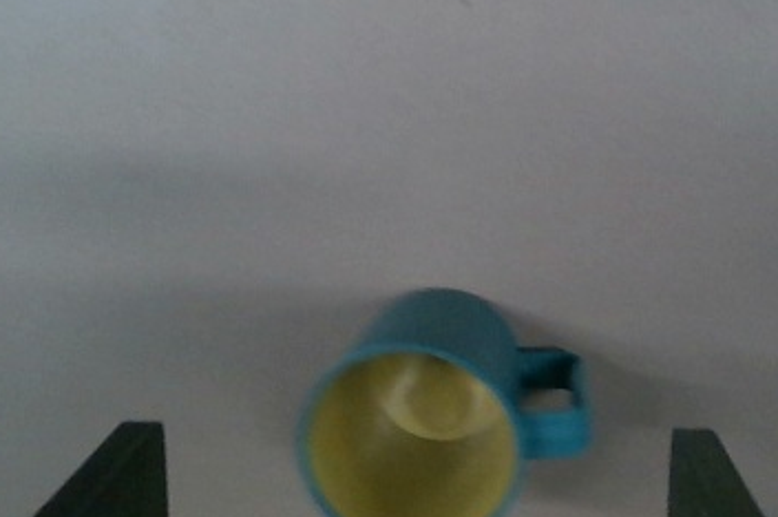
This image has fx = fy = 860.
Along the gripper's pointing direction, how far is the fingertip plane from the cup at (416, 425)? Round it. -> 21cm
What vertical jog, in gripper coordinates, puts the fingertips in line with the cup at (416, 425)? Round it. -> Down by 8cm
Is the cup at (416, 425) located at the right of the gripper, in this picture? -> No
